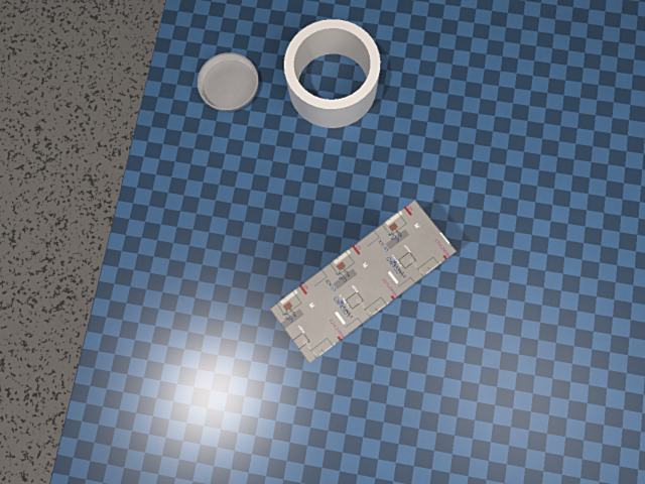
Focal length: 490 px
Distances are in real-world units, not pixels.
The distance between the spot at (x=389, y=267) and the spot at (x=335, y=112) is 0.182 m.
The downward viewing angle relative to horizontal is 81°.
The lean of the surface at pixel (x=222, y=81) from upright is 90°.
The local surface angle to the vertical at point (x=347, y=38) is 0°.
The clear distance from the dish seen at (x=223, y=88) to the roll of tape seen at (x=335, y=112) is 0.032 m.
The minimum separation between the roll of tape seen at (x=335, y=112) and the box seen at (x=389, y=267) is 0.120 m.
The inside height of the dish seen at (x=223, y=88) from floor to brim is 0.008 m.
